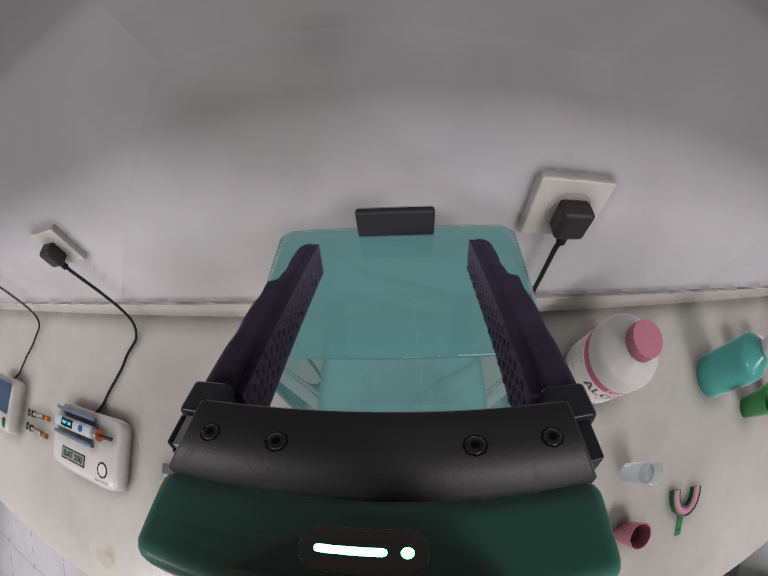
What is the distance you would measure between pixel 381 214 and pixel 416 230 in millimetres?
26

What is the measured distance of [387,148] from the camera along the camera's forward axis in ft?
0.831

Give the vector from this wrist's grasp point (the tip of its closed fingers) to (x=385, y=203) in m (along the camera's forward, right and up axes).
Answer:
(0.146, -0.004, 0.065)

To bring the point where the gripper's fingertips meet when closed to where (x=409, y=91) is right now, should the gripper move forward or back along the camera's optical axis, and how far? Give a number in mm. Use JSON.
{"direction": "forward", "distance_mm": 38}

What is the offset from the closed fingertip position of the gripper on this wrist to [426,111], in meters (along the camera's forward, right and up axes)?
(0.053, 0.026, 0.113)

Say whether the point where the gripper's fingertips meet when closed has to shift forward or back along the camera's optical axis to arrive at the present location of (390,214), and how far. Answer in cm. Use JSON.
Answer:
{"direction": "forward", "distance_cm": 3.4}

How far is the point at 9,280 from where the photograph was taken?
452 millimetres

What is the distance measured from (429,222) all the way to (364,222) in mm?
41

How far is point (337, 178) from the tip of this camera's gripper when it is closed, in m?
0.149

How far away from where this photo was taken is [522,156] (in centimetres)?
25.2

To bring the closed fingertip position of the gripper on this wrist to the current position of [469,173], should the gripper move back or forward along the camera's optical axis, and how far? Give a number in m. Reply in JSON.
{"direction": "forward", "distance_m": 0.107}

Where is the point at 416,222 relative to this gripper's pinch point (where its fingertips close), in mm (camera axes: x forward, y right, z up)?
(39, 15, 25)

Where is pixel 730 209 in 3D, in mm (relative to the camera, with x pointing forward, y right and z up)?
(260, 457, 103)

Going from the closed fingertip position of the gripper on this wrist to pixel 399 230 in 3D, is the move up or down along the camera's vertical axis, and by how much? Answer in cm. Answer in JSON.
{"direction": "up", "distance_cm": 2.1}

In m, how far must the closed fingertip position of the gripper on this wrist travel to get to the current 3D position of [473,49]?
0.148

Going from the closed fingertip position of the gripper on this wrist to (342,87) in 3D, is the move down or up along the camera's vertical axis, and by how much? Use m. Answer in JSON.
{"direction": "up", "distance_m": 0.123}

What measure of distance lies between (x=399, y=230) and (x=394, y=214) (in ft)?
0.045

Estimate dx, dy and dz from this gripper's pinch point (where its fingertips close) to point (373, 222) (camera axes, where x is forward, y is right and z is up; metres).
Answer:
(0.040, -0.012, 0.025)

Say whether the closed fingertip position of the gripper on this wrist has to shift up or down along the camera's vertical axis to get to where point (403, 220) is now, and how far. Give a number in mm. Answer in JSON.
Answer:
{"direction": "up", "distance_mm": 26}

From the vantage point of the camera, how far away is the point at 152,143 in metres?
0.227
